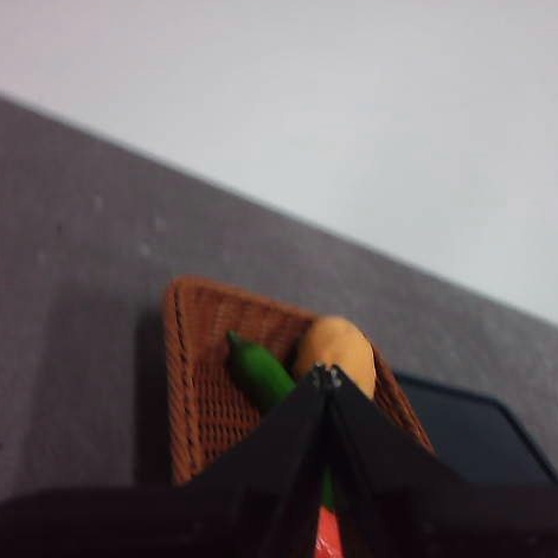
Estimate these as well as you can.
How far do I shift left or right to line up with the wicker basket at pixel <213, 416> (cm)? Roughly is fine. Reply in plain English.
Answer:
The side-to-side move that centers the gripper on the wicker basket at pixel <213, 416> is 8 centimeters to the left.
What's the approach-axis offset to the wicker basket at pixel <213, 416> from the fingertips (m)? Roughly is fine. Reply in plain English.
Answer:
Along the tool axis, the wicker basket at pixel <213, 416> sits beyond the tool tip by 0.20 meters.
